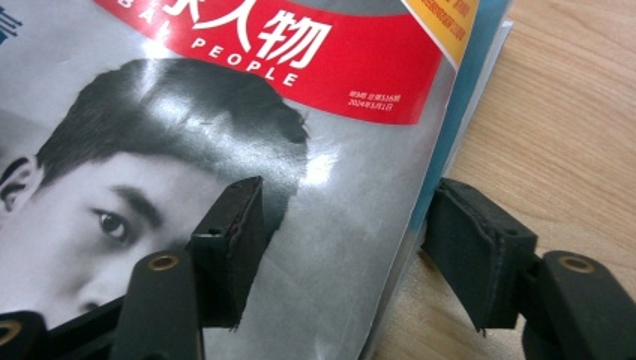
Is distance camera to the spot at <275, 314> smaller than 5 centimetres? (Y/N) N
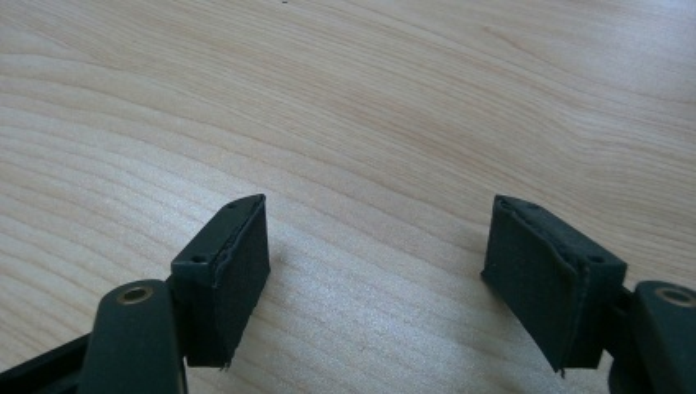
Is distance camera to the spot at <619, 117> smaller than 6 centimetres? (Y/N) N
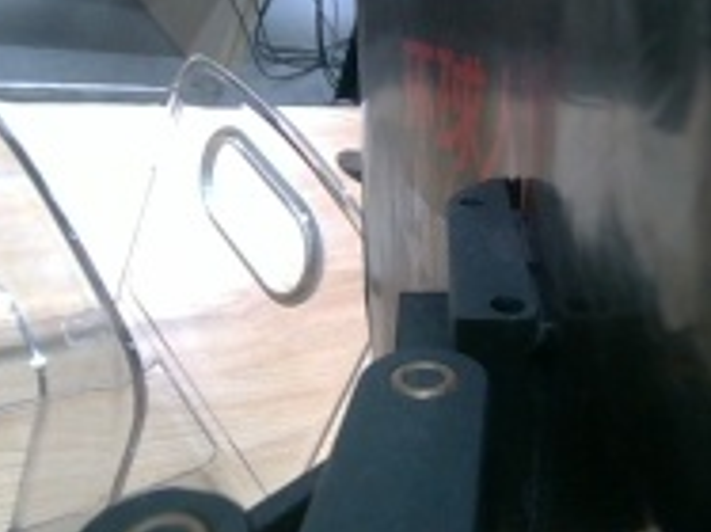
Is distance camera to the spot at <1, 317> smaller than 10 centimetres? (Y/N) N
